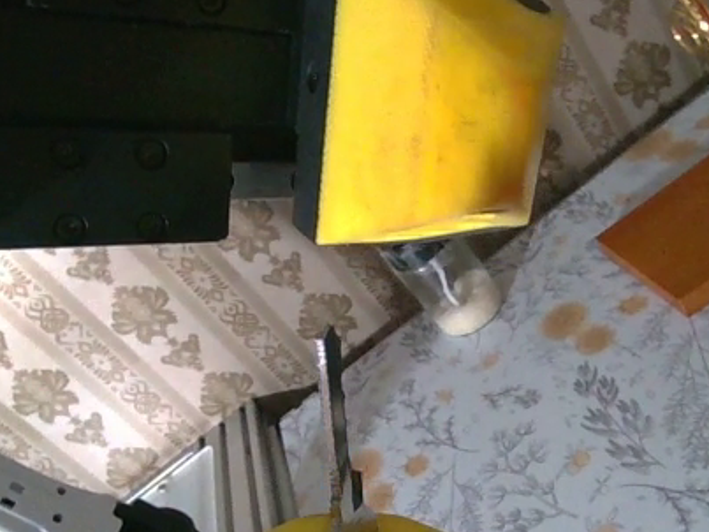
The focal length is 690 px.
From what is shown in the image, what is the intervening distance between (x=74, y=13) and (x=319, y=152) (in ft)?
0.17

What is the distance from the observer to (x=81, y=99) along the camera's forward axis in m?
0.13

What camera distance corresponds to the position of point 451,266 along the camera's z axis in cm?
58.8

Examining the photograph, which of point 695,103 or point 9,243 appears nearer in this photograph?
point 9,243

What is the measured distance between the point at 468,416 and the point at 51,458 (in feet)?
1.59

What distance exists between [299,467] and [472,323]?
20.4cm

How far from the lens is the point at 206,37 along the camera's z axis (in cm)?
13.7

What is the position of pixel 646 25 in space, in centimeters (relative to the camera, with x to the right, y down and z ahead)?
(30.1, -24.7, 71.9)

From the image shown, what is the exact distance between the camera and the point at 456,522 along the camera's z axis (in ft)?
1.52

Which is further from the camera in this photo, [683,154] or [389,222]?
[683,154]

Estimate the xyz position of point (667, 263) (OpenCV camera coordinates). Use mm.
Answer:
(226, -2, 500)

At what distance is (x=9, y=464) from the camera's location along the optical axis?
402mm

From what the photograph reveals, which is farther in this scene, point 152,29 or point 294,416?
point 294,416

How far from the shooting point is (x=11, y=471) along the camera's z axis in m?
0.40

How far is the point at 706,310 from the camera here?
467mm

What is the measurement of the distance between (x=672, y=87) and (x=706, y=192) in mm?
269

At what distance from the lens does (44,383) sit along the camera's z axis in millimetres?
715
